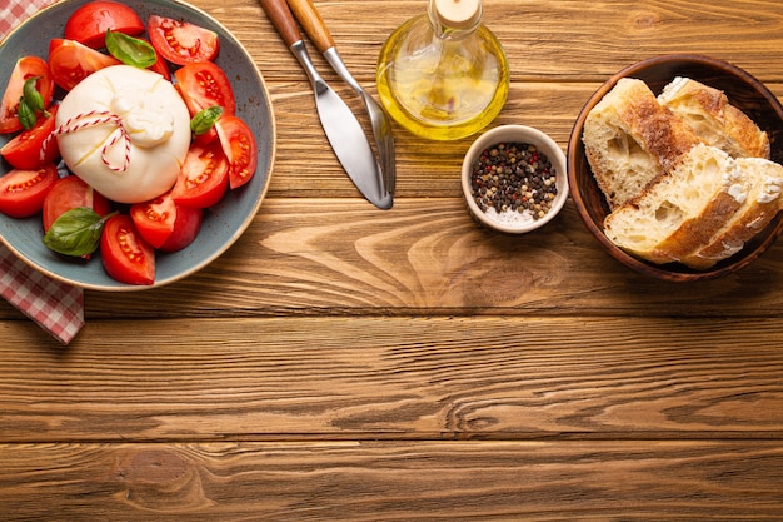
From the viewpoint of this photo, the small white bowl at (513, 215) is 885 mm away.
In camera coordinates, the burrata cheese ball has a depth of 813 mm.
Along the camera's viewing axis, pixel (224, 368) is 892 mm out.
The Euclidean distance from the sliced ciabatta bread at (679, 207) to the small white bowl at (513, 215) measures 131 mm.
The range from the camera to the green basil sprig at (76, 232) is 817 mm.
